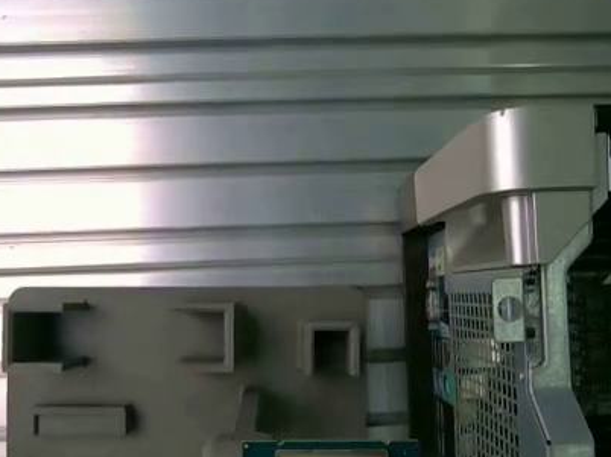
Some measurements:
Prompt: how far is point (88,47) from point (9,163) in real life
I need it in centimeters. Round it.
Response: 9 cm

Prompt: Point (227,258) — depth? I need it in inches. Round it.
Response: 15 in

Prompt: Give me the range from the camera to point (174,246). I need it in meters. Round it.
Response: 0.37 m

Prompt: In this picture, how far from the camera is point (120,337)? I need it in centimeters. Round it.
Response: 36 cm

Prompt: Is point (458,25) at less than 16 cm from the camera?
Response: No

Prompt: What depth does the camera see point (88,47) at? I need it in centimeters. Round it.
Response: 39 cm

